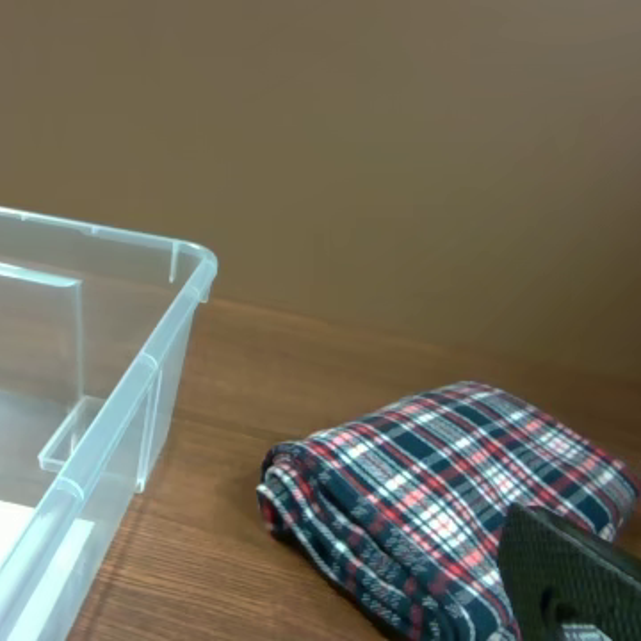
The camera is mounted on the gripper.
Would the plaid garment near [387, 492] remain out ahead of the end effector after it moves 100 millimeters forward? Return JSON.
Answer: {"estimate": true}
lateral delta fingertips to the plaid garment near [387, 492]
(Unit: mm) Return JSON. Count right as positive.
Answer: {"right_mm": 81}
